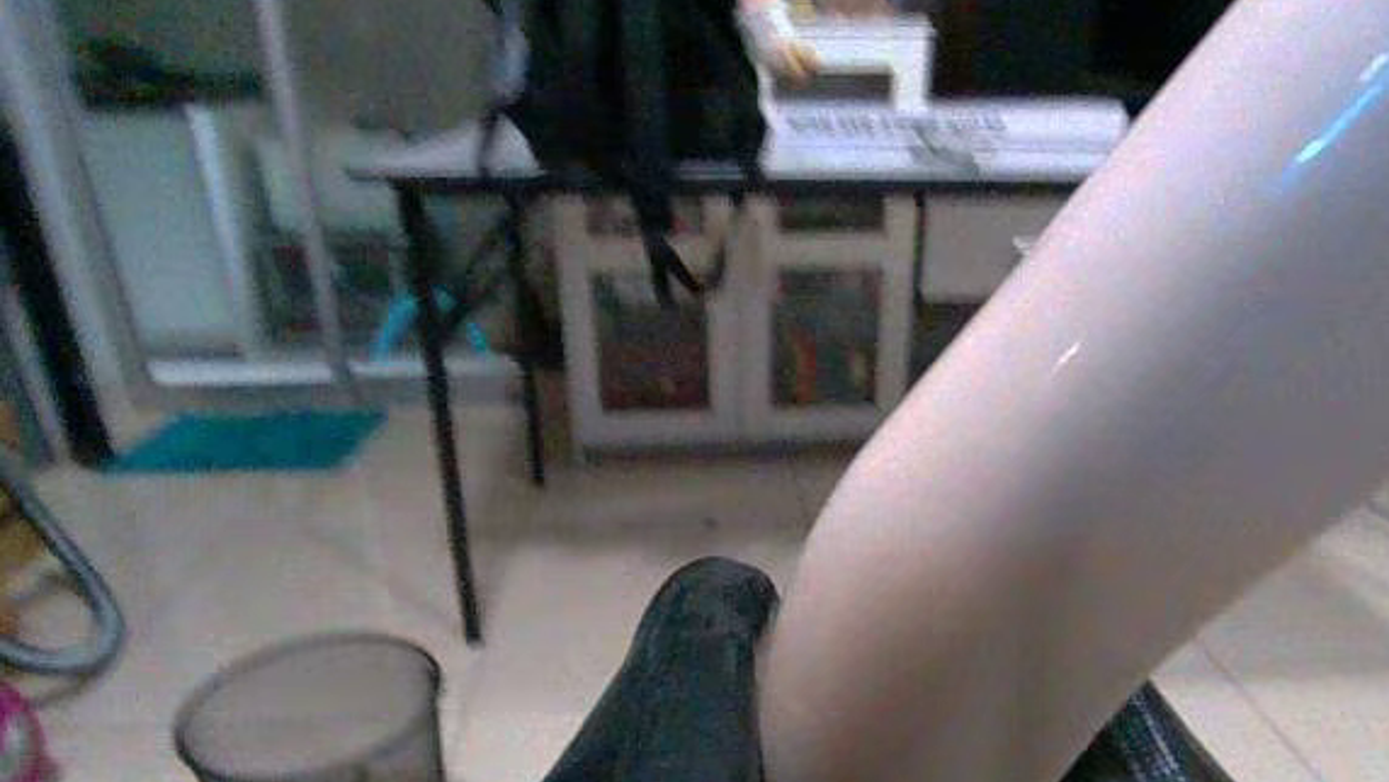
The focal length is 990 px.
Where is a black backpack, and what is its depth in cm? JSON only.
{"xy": [639, 81], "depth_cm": 93.5}
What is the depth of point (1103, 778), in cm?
6.2
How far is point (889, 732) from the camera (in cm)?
6.0
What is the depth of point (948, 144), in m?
1.203
